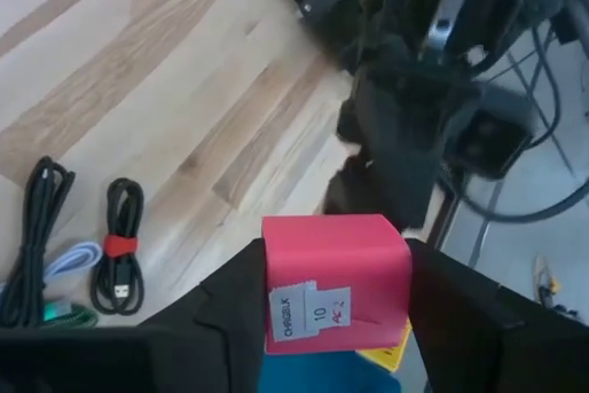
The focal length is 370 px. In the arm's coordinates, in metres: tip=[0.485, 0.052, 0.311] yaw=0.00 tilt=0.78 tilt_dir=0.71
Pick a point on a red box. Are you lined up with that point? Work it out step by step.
Red box: at (335, 272)
Going straight down, the gripper lands at: (337, 253)
Error right in the picture ≈ -0.010 m
Error up in the picture ≈ -0.003 m
Picture right, in the arm's axes = (cos(yaw), sin(yaw)) = (cos(0.00), sin(0.00)) = (1.000, 0.000)
Picture up, in the arm's axes = (-sin(yaw), cos(yaw)) = (0.000, 1.000)
Move = error right · picture right + error up · picture up = -0.010 · (1.000, 0.000) + (-0.003) · (0.000, 1.000) = (-0.010, -0.003) m
Goal = tip + move = (0.485, 0.052) + (-0.010, -0.003) = (0.475, 0.049) m
Distance to move = √((-0.010)² + (-0.003)²) = 0.010 m
Lined up (within 0.02 m)? 0.010 < 0.02, so yes
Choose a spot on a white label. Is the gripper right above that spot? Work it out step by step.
White label: at (311, 314)
Going straight down, the gripper lands at: (337, 253)
Error right in the picture ≈ -0.013 m
Error up in the picture ≈ -0.015 m
Picture right, in the arm's axes = (cos(yaw), sin(yaw)) = (cos(0.00), sin(0.00)) = (1.000, 0.000)
Picture up, in the arm's axes = (-sin(yaw), cos(yaw)) = (0.000, 1.000)
Move = error right · picture right + error up · picture up = -0.013 · (1.000, 0.000) + (-0.015) · (0.000, 1.000) = (-0.013, -0.015) m
Goal = tip + move = (0.485, 0.052) + (-0.013, -0.015) = (0.472, 0.037) m
Distance to move = √((-0.013)² + (-0.015)²) = 0.01985 m
Lined up (within 0.02 m)? 0.01985 < 0.02, so yes
